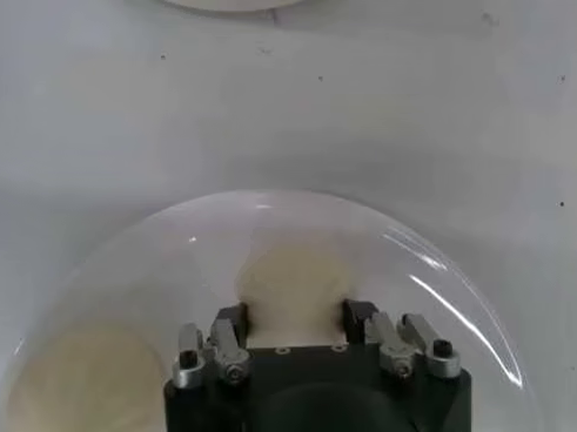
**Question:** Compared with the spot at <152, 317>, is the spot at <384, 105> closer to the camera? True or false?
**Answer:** False

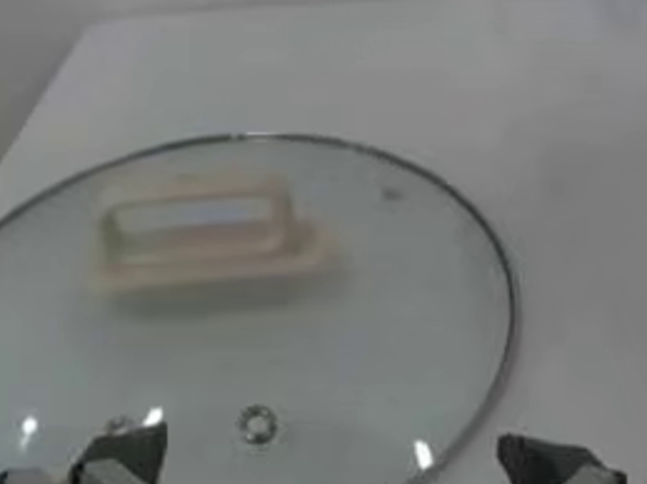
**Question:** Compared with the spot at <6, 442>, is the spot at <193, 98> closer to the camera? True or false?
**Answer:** False

